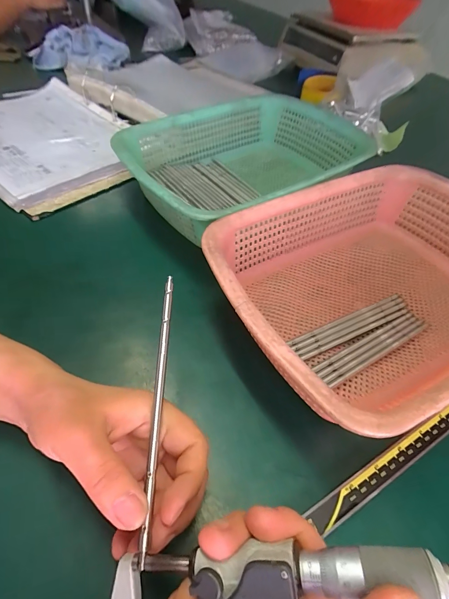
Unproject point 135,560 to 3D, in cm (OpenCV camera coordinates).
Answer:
(-4.2, 12.4, 14.9)

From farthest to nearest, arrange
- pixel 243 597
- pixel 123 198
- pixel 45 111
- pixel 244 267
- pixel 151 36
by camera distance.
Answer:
1. pixel 151 36
2. pixel 45 111
3. pixel 123 198
4. pixel 244 267
5. pixel 243 597

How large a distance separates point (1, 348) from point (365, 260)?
0.36 meters

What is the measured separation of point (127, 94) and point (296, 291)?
1.461ft

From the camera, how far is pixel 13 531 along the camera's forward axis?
19.8 cm

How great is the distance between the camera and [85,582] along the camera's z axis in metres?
0.18

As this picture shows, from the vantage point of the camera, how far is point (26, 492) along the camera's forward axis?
211mm

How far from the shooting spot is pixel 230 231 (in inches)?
11.68

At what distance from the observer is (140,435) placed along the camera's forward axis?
0.18 metres

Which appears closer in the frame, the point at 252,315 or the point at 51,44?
the point at 252,315

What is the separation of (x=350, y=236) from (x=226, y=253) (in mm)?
185

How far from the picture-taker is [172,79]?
0.63 m

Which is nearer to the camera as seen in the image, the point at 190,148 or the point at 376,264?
the point at 376,264

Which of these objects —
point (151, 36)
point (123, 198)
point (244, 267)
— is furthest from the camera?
point (151, 36)

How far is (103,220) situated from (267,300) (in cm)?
23.5

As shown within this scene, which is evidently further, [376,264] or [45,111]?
[45,111]

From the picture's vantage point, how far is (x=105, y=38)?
682 millimetres

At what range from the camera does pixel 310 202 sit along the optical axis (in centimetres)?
33.1

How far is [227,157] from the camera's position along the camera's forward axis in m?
0.50

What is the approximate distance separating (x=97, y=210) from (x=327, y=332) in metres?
0.32

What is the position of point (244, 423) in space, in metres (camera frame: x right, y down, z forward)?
(0.017, 0.100, 0.252)

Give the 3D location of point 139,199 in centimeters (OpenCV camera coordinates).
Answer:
(-11.6, -13.6, 42.5)

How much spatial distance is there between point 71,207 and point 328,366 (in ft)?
1.19
